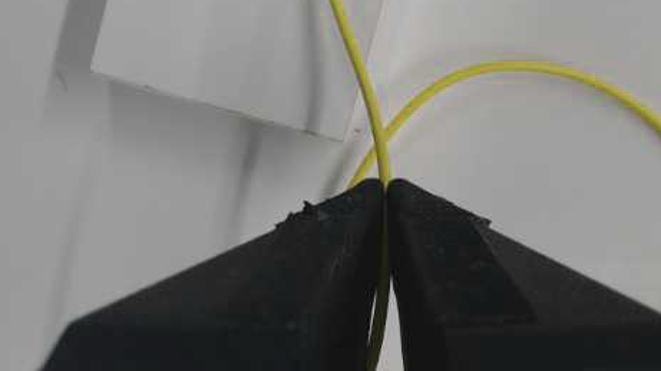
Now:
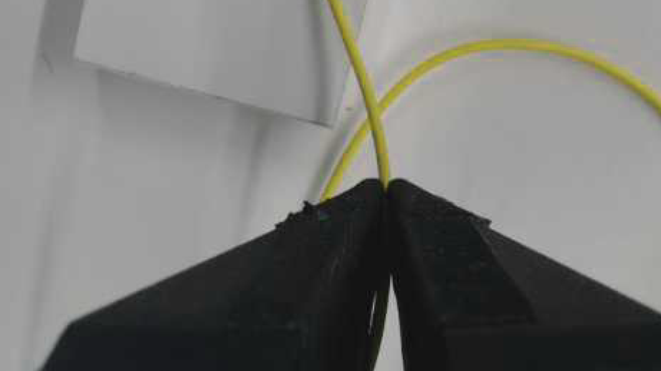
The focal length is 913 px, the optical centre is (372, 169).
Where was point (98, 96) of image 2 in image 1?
[110, 114]
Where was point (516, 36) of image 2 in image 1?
[521, 59]
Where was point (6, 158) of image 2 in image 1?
[16, 175]
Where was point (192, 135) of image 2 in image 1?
[202, 153]
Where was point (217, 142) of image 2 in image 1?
[226, 161]
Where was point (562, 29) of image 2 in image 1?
[566, 53]
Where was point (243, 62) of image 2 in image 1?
[256, 75]
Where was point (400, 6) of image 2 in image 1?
[408, 29]
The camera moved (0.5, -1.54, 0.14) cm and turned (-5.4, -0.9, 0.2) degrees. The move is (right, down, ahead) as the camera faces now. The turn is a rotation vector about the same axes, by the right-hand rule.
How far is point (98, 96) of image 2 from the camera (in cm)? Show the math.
Same point in image 1: (110, 114)
Lens distortion: small
Corrected for the turn = (110, 114) rotated by (5.4, 0.9, -0.2) degrees = (123, 28)
Shift in y = 28 - 96 = -68 px
Pixels from centre = 28 - 169 = -141 px
Depth = (focal length * move down - pixels from centre * move ahead) / shift = (913 * (-1.54) - (-141) * 0.14) / (-68) = (-1406.02 - (-19.74)) / (-68) = -1386.28 / (-68) = 20.4 cm
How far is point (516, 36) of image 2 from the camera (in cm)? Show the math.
Same point in image 1: (521, 59)
Lens distortion: small
Corrected for the turn = (521, 59) rotated by (5.4, 0.9, -0.2) degrees = (538, -31)
Shift in y = -31 - 36 = -67 px
Pixels from centre = -31 - 169 = -200 px
Depth = (focal length * move down - pixels from centre * move ahead) / shift = (913 * (-1.54) - (-200) * 0.14) / (-67) = (-1406.02 - (-28)) / (-67) = -1378.02 / (-67) = 20.6 cm
